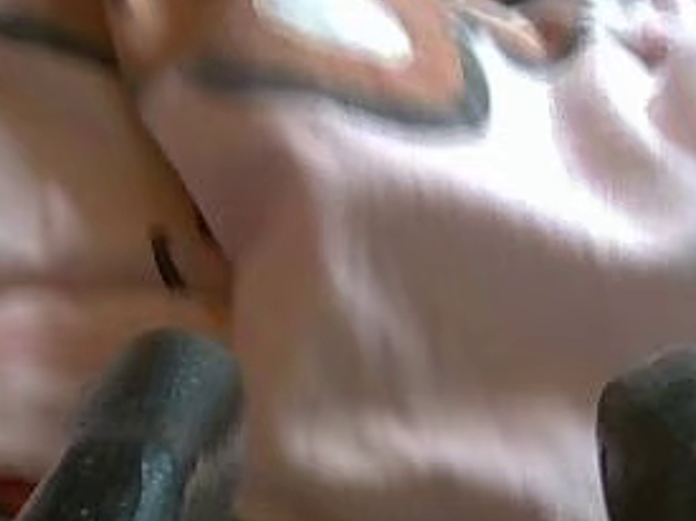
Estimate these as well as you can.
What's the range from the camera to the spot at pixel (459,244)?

214 millimetres

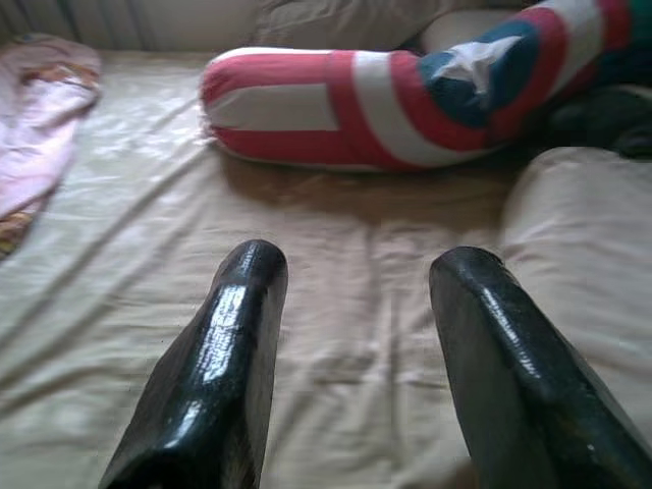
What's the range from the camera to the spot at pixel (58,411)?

413 millimetres

